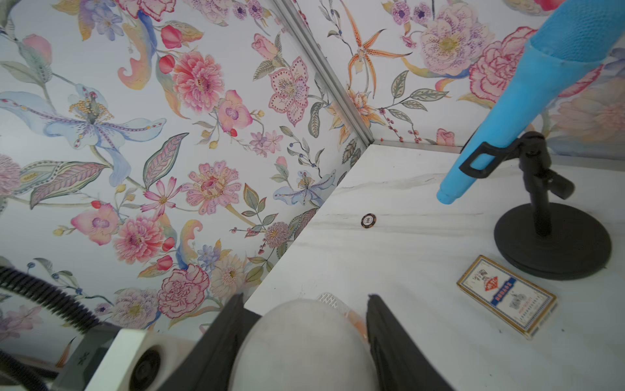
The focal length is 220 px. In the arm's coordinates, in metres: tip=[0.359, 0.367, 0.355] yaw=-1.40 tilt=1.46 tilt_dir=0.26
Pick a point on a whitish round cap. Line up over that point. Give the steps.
Whitish round cap: at (304, 338)
Spot straight below the gripper: (306, 312)
Offset right in the image ~ 0.006 m
Offset up in the image ~ -0.014 m
Image right, in the arm's axes = (cos(yaw), sin(yaw)) = (cos(-1.40), sin(-1.40)) = (0.170, -0.985)
Image up, in the arm's axes = (-sin(yaw), cos(yaw)) = (0.985, 0.170)
Move = offset right * image right + offset up * image up = 0.006 * (0.170, -0.985) + (-0.014) * (0.985, 0.170) = (-0.013, -0.008) m
Goal = tip + move = (0.359, 0.367) + (-0.013, -0.008) = (0.346, 0.359) m
Distance to move = sqrt((-0.013)**2 + (-0.008)**2) = 0.015 m
Already lined up (within 0.02 m)? 0.015 < 0.02, so yes
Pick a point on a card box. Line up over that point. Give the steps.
Card box: at (507, 297)
Spot straight below the gripper: (306, 312)
Offset right in the image ~ 0.103 m
Offset up in the image ~ 0.118 m
Image right, in the arm's axes = (cos(yaw), sin(yaw)) = (cos(-1.40), sin(-1.40)) = (0.170, -0.985)
Image up, in the arm's axes = (-sin(yaw), cos(yaw)) = (0.985, 0.170)
Move = offset right * image right + offset up * image up = 0.103 * (0.170, -0.985) + 0.118 * (0.985, 0.170) = (0.134, -0.081) m
Goal = tip + move = (0.359, 0.367) + (0.134, -0.081) = (0.493, 0.286) m
Distance to move = sqrt(0.134**2 + (-0.081)**2) = 0.157 m
Already lined up (within 0.02 m)? 0.157 >= 0.02, so no
